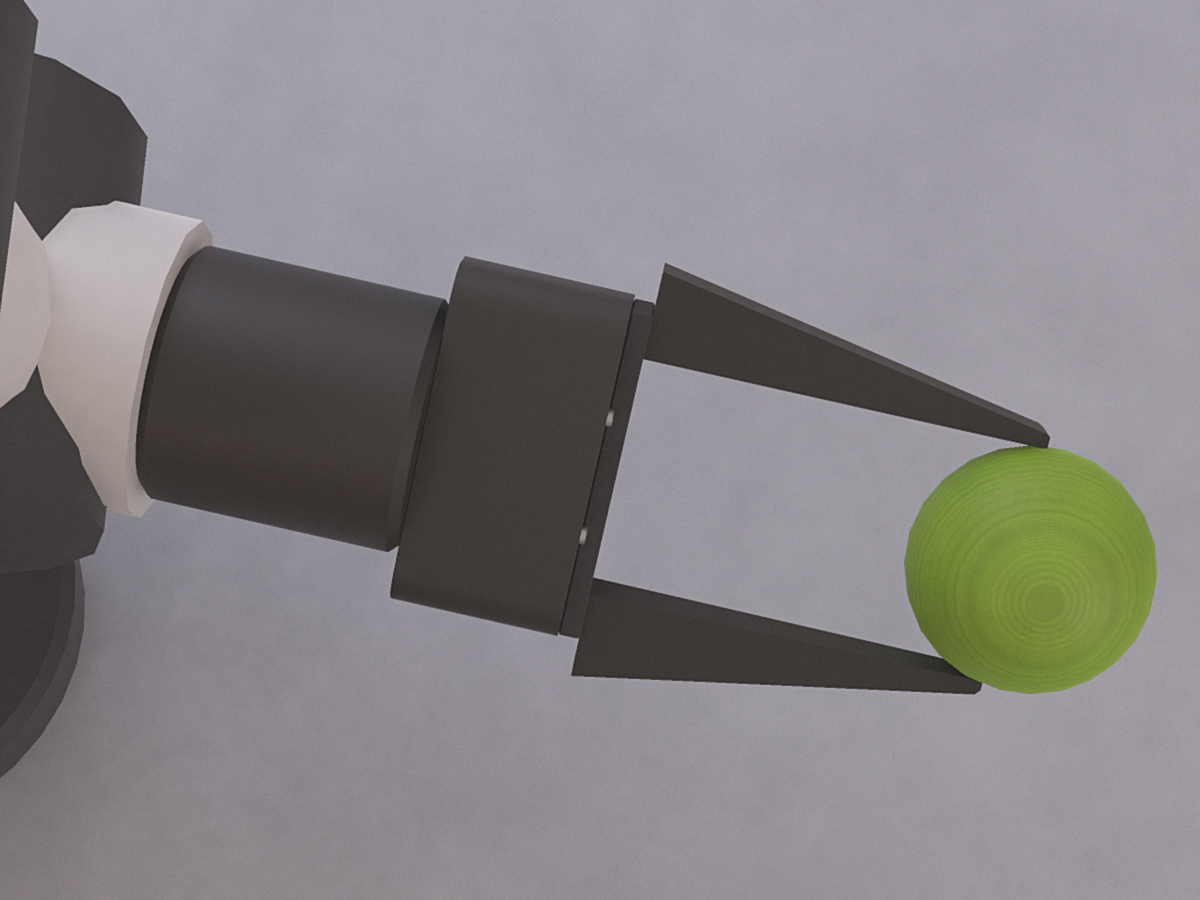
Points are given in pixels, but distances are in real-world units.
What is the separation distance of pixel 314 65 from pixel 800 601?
0.261 metres

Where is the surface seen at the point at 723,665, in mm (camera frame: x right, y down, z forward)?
(35, 60, 625)

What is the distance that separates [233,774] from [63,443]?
17.7 centimetres

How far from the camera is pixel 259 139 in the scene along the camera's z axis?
0.797 m

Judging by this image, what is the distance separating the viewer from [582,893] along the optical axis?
723mm

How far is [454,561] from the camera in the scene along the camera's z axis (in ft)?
2.015

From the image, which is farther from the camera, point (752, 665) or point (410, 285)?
point (410, 285)

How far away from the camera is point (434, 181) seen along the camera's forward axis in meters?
0.799

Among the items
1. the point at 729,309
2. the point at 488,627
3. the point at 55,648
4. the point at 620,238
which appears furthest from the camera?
the point at 620,238

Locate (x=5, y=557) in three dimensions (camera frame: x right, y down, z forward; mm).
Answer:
(-169, 31, 635)

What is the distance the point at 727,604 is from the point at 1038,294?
0.546ft

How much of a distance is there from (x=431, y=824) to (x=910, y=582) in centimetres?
19.9

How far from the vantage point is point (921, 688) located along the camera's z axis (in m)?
0.624

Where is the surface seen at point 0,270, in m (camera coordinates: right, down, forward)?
(-0.122, -0.036, 0.454)

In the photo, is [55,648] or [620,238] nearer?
[55,648]

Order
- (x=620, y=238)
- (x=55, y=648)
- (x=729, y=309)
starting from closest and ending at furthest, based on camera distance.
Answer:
(x=729, y=309)
(x=55, y=648)
(x=620, y=238)

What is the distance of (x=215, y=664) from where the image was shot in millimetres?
735

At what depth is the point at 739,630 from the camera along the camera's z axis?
2.041 ft

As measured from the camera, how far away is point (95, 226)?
1.957 ft

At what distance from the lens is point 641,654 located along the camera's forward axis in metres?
0.625

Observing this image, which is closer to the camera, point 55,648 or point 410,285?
point 55,648

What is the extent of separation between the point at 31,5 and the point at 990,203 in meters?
0.355

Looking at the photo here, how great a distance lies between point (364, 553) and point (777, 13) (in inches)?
10.23
